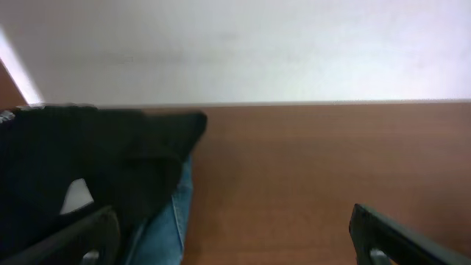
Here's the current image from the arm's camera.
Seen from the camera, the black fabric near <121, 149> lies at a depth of 25.1 centimetres.
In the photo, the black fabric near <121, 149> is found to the left of the gripper.
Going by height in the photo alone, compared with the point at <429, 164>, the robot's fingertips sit lower.
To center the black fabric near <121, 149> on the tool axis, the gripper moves 12.0 centimetres left and 5.4 centimetres down.
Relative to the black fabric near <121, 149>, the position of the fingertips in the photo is lower.
